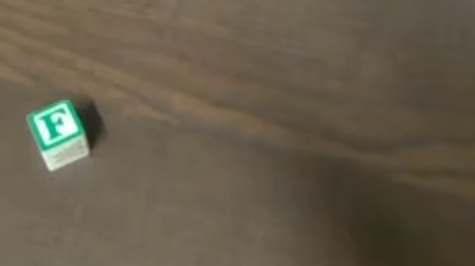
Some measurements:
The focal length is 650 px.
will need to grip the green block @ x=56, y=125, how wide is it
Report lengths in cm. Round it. 3 centimetres
